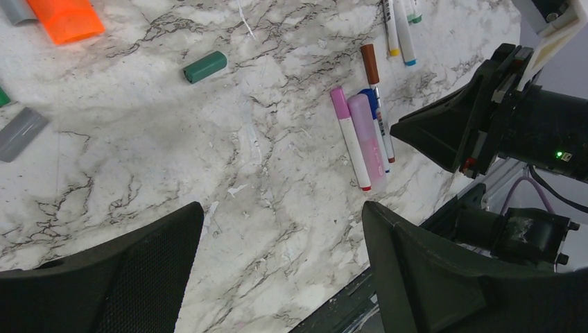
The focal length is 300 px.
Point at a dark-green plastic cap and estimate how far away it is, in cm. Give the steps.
Pixel: (211, 64)
Edges: (186, 76), (225, 56)
Size in the image = √((225 - 186)² + (76 - 56)²) = 44 px
Physical size ≈ 3.2 cm
Depth = focal length · physical size / size in the image = 300 · 3.2 / 44 = 21.8 cm
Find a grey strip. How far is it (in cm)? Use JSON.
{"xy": [21, 131], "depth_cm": 16.2}
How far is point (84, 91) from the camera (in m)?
0.180
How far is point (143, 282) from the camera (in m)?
0.089
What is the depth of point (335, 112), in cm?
30.7
